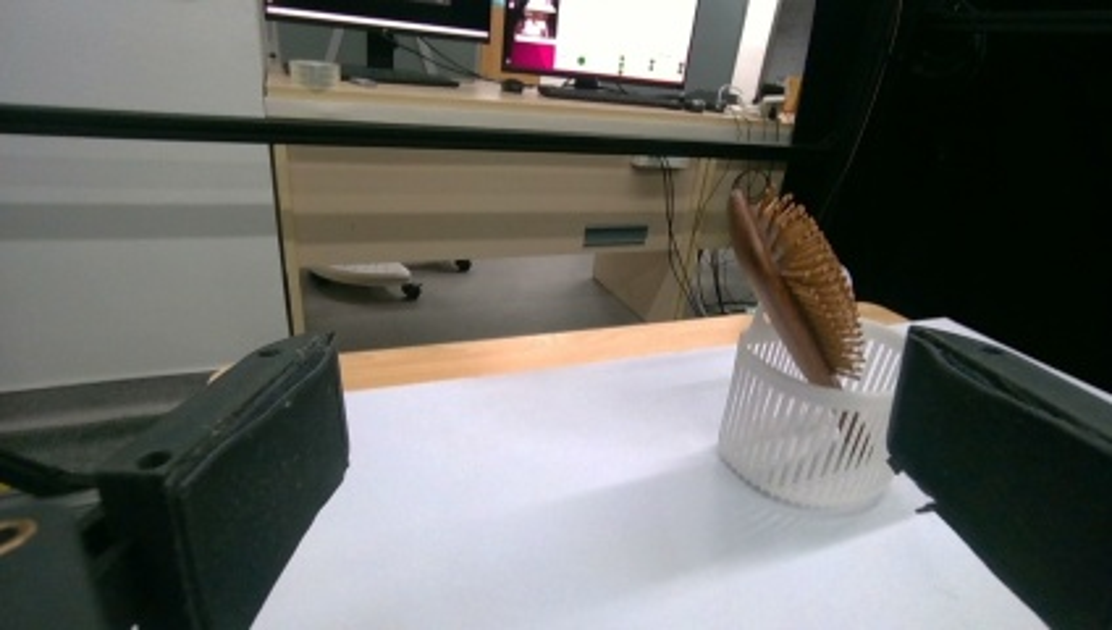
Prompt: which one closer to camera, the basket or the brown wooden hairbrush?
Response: brown wooden hairbrush

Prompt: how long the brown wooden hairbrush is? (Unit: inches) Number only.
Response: 4.3

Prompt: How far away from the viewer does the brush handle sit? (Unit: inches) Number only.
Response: 11.2

